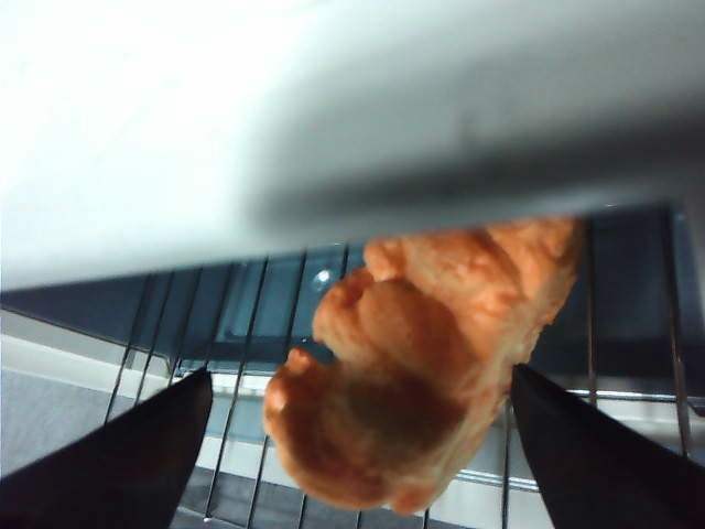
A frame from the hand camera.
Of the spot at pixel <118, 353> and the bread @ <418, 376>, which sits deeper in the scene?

The spot at pixel <118, 353>, it's more distant.

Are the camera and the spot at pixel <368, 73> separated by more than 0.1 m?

Nope.

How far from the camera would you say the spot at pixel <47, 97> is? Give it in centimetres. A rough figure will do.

Depth: 7 cm.

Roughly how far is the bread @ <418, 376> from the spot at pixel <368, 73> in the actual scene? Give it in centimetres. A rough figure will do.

It's about 7 cm.

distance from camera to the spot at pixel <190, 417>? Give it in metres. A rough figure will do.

0.11 m, roughly.

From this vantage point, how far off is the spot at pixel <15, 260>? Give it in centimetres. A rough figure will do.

I'd estimate 10 cm.

